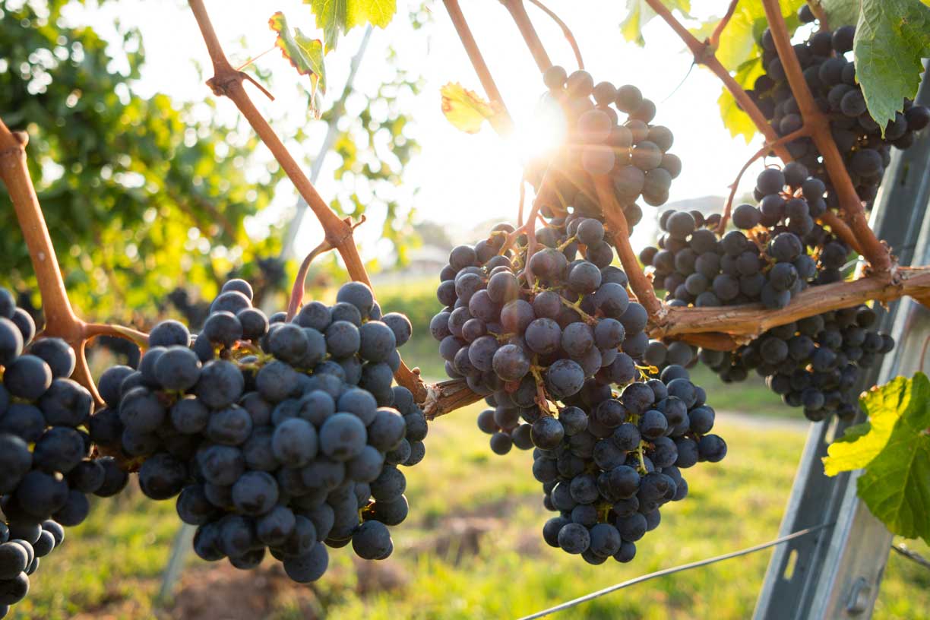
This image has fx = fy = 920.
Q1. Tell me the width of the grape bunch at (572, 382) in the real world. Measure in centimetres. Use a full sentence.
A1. To fit around the grape bunch at (572, 382), the fingers should spread 10.1 centimetres.

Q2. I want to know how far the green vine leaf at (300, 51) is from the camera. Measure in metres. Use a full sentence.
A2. Seen from the camera, the green vine leaf at (300, 51) lies at a depth of 0.458 metres.

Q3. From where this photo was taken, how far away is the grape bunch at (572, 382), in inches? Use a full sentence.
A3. From where the picture was taken, the grape bunch at (572, 382) is about 15.8 inches away.

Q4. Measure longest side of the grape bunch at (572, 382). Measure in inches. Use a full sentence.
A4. Taking its longest dimension, the grape bunch at (572, 382) measures about 6.2 inches.

